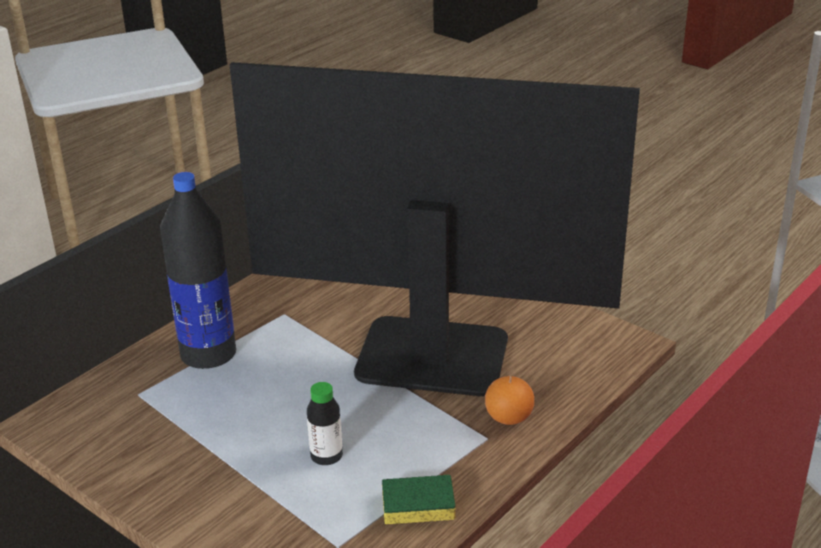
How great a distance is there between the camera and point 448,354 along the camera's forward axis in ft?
5.975

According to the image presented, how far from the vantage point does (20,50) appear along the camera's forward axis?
3.278 m

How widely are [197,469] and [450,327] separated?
1.551 feet

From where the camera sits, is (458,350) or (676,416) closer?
(676,416)

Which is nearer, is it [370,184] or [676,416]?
[676,416]

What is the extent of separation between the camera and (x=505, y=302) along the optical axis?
6.456 ft

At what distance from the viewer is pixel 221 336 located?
181.1cm

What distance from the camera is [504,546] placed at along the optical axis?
2331 mm

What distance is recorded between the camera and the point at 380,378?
1786 millimetres

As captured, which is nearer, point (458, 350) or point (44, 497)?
point (458, 350)

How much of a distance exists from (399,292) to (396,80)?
1.635ft

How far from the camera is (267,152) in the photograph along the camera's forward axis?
5.566 feet

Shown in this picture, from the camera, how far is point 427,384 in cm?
177.0

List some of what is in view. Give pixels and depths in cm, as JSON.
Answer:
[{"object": "bottle", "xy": [324, 425], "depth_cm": 160.3}]

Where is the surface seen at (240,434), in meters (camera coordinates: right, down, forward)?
(-0.243, 0.229, 1.699)

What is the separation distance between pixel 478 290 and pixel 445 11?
114.23 inches

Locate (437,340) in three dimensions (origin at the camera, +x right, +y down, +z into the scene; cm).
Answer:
(4.0, 10.0, 178.5)

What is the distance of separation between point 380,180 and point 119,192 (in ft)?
6.739
